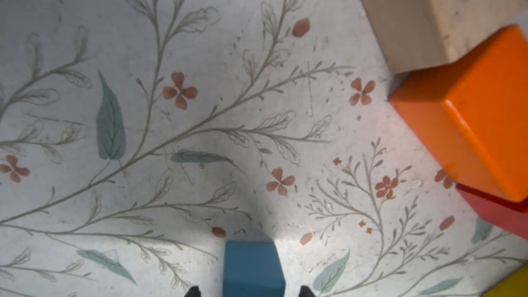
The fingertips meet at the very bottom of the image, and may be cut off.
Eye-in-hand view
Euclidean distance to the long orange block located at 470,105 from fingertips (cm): 11
